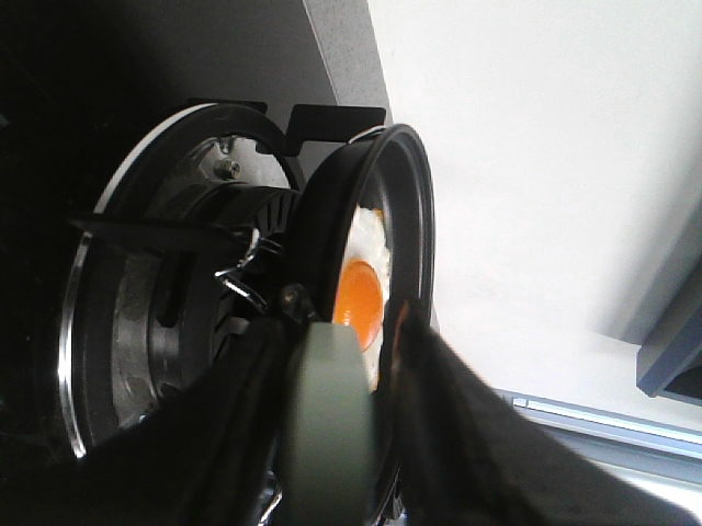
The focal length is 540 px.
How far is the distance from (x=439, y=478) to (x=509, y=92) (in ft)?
1.31

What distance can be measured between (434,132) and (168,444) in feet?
1.48

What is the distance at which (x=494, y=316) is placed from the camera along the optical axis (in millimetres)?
805

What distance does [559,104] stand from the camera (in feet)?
1.41

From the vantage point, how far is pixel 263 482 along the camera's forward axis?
9.2cm

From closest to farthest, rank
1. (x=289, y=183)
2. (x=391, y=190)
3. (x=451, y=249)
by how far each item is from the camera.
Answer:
(x=391, y=190), (x=289, y=183), (x=451, y=249)

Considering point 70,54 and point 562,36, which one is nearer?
point 70,54

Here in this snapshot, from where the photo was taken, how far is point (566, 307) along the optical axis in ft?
2.41

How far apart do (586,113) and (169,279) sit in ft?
1.18

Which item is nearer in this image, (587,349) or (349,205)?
(349,205)

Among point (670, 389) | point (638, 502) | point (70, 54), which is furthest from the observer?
point (670, 389)

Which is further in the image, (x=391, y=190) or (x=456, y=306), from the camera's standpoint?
(x=456, y=306)

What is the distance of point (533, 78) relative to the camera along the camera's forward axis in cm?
41.2

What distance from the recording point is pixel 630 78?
39.2 centimetres

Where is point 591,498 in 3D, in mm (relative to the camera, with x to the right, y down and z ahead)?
(27, 29, 60)

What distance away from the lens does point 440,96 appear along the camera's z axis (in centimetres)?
45.4

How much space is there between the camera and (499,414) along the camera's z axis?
3.08 inches

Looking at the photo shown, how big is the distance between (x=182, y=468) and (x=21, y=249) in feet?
0.41

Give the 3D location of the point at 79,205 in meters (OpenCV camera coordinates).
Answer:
(-0.088, -0.011, 0.176)

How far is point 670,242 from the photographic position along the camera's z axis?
556mm

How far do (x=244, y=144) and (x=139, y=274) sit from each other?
8.0 cm

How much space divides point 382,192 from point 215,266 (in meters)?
0.12

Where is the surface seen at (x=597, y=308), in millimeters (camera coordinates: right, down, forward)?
(324, 89, 719)
